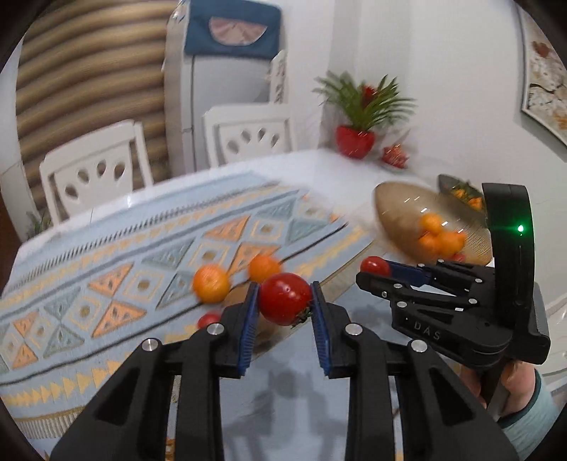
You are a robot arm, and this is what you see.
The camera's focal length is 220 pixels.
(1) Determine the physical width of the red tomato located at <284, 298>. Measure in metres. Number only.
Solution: 0.026
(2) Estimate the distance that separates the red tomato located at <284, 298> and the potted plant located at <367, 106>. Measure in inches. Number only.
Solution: 30.1
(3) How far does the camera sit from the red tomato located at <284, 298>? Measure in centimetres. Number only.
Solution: 10.5
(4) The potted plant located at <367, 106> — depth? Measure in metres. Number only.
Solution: 0.629
